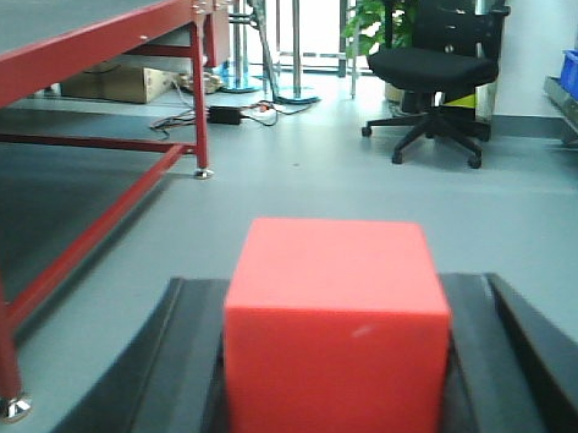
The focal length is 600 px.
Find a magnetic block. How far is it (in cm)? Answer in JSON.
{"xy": [339, 314], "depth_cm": 8.3}
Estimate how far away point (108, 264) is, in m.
1.944
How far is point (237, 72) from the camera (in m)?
3.618
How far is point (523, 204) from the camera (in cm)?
233.3
